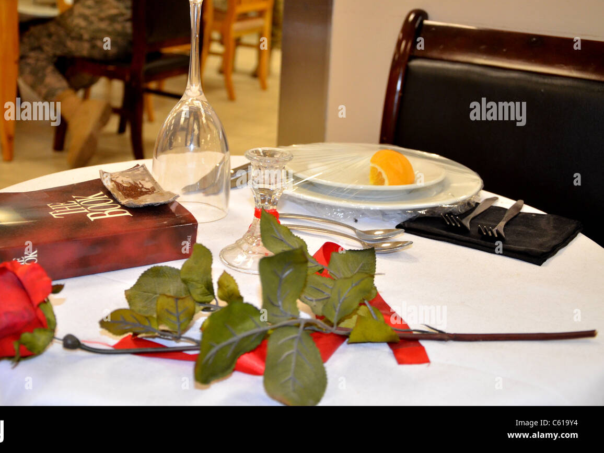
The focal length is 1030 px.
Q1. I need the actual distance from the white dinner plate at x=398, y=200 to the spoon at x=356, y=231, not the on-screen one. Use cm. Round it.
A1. I'd say 8 cm.

